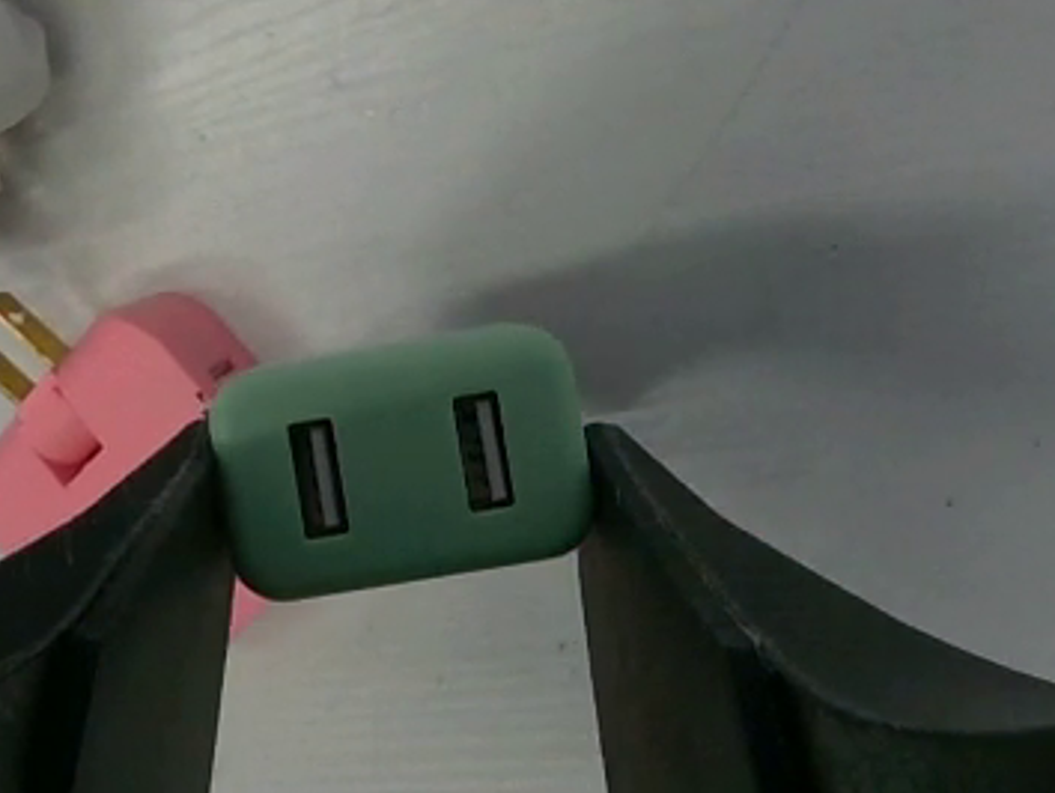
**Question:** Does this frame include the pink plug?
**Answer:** Yes

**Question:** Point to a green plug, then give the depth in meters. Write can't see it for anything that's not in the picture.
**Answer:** (397, 463), 0.131 m

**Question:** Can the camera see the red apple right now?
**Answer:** No

